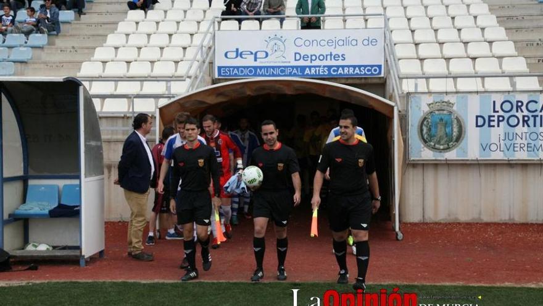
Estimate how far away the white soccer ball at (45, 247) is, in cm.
982.8
